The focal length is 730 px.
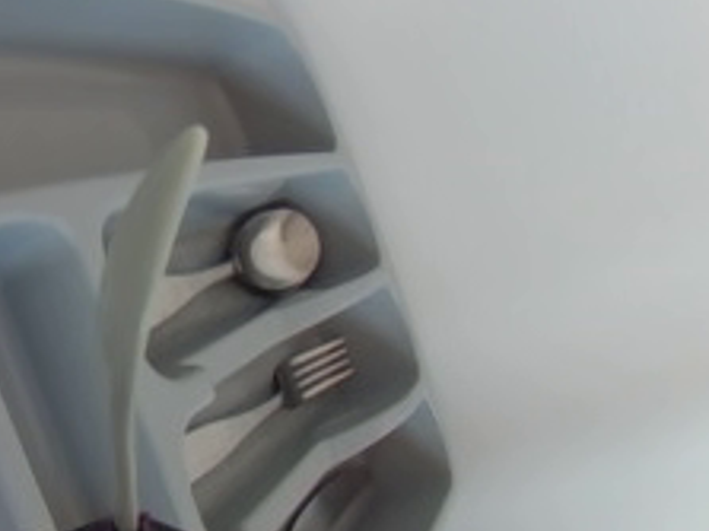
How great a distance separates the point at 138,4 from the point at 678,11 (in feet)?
1.458

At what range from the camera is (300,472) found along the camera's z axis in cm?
30.4

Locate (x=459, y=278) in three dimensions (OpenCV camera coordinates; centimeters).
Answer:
(8.9, 0.9, 60.5)

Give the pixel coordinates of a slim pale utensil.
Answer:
[141,287]

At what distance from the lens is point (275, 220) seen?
0.367m

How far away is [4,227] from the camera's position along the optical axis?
0.540ft

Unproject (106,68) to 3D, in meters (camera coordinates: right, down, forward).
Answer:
(-0.107, -0.091, 0.305)

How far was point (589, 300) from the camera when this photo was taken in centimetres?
58.0

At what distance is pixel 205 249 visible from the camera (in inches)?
12.93

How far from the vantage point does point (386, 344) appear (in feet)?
1.302

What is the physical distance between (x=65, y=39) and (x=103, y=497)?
181mm

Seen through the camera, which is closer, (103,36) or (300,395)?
(103,36)

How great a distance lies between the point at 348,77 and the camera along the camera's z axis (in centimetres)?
60.0

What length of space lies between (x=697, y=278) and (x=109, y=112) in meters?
0.471

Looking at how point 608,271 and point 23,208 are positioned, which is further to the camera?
point 608,271

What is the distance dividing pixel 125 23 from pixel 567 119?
0.386 m

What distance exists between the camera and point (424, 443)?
400 mm

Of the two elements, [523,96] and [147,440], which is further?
[523,96]
